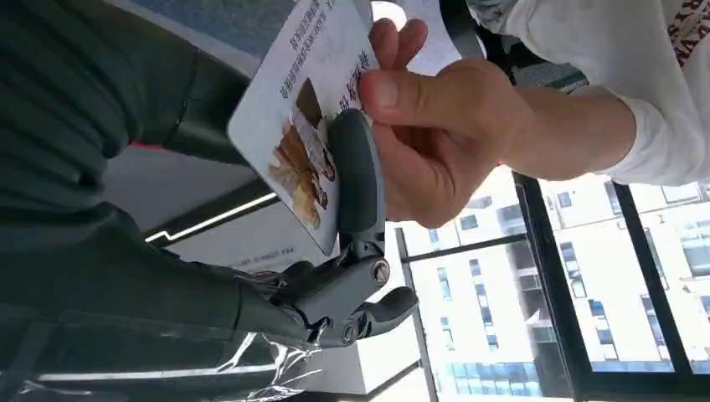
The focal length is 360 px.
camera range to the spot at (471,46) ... 858mm
